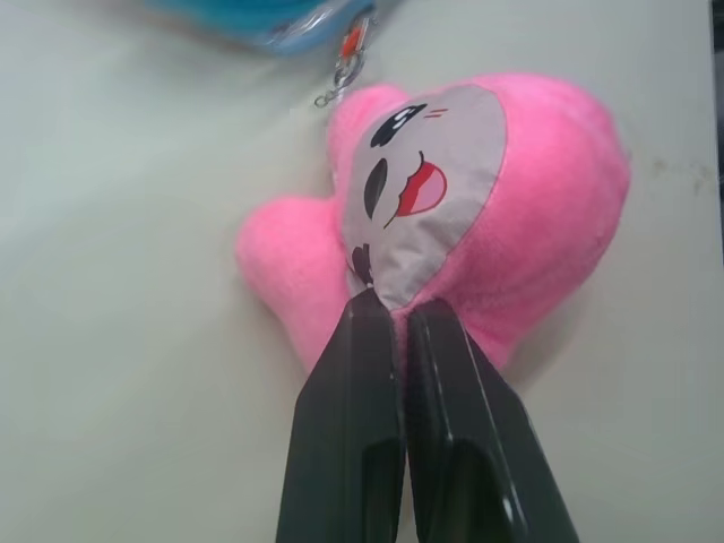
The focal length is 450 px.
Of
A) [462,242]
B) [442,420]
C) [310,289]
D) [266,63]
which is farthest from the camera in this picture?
[266,63]

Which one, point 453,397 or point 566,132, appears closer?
point 453,397

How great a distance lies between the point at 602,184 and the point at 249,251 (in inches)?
3.65

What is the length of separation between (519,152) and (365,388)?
54mm

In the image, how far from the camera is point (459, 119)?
95mm

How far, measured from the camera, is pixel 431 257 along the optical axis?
8.5cm

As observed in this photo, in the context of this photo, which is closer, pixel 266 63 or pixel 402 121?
pixel 402 121

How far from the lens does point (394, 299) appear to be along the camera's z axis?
84 mm

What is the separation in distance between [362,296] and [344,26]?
15.0 cm

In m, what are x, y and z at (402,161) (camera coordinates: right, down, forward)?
(0.009, -0.025, 0.098)

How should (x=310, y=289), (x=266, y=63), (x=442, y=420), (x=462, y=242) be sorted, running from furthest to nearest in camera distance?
1. (x=266, y=63)
2. (x=310, y=289)
3. (x=462, y=242)
4. (x=442, y=420)

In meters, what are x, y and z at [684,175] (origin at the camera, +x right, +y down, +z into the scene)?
(0.121, -0.037, 0.165)

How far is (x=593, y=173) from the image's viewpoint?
90 millimetres

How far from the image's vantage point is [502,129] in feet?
0.29

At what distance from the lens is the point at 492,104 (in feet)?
0.30

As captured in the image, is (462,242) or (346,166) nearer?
(462,242)

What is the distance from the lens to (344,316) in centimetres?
7.9

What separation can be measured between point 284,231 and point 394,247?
48mm

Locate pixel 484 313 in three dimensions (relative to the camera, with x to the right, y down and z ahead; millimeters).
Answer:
(27, 9, 98)

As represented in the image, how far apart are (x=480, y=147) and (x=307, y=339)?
0.06 m

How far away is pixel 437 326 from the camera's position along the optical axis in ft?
0.25

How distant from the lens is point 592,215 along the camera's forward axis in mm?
92
